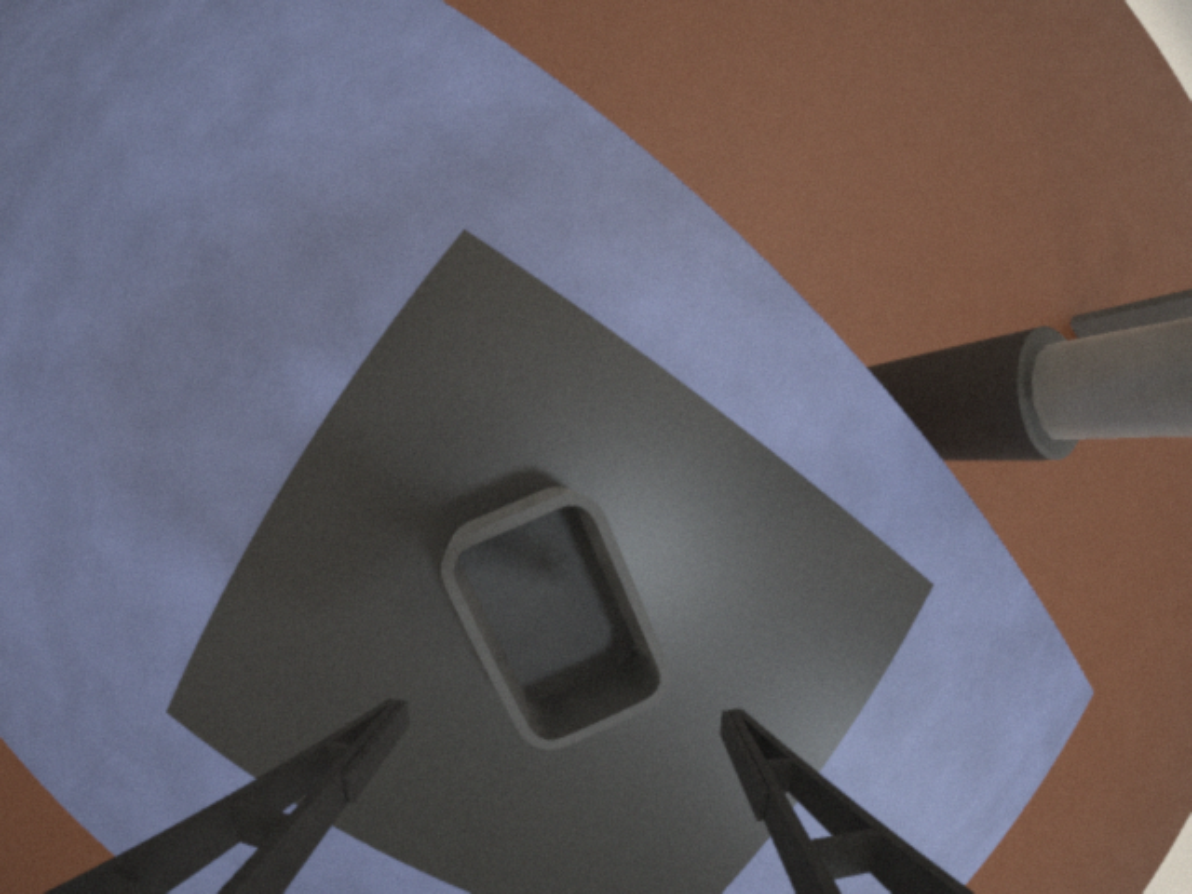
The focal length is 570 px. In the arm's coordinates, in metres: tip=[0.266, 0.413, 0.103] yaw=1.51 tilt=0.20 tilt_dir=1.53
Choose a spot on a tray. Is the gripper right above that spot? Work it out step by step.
Tray: pixel (555, 617)
Where the gripper would land: (529, 612)
Error right in the image ≈ 0.012 m
Error up in the image ≈ -0.002 m
Image right, in the arm's axes = (cos(yaw), sin(yaw)) = (cos(1.51), sin(1.51)) = (0.061, 0.998)
Image up, in the arm's axes = (-sin(yaw), cos(yaw)) = (-0.998, 0.061)
Move = error right * image right + error up * image up = 0.012 * (0.061, 0.998) + (-0.002) * (-0.998, 0.061) = (0.003, 0.012) m
New position = tip + move = (0.266, 0.413) + (0.003, 0.012) = (0.269, 0.425) m
Length of the move = sqrt(0.003^2 + 0.012^2) = 0.012 m
Lined up (within 0.02 m)? 0.012 < 0.02, so yes
